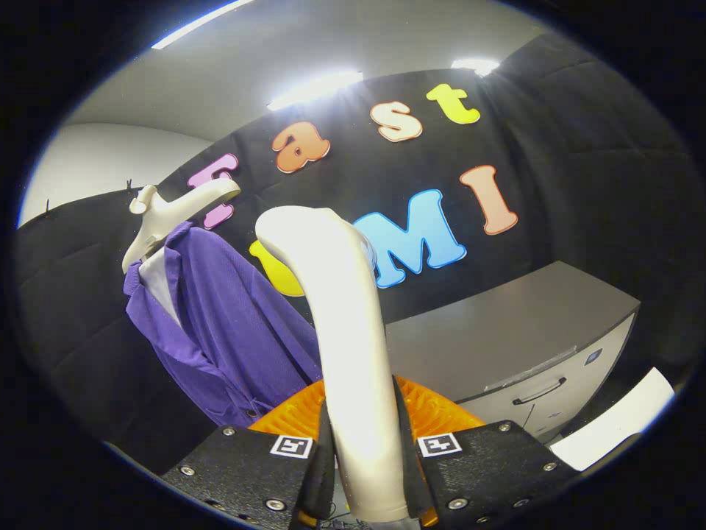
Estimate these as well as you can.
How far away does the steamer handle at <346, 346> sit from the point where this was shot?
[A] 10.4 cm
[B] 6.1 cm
[A]
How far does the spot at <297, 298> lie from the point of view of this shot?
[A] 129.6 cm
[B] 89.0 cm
[B]
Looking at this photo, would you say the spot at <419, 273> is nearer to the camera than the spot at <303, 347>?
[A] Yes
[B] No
[B]
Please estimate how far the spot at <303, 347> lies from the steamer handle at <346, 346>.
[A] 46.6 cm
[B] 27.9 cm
[B]
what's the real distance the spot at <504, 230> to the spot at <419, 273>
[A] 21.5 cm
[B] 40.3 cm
[B]
